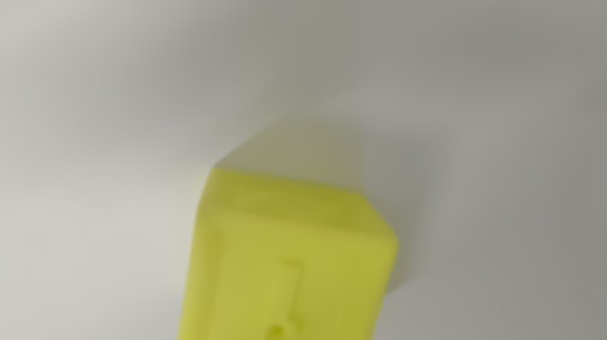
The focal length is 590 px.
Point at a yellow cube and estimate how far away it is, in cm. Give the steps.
Location: (295, 256)
Edges: (189, 273), (381, 305)
Apparent size = √((381 - 189)² + (305 - 273)²) = 195 px
Physical size ≈ 5.3 cm
Depth = focal length · physical size / apparent size = 590 · 5.3 / 195 = 16.0 cm
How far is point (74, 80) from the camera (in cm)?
19.7
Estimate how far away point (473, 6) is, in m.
0.190
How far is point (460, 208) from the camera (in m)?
0.209
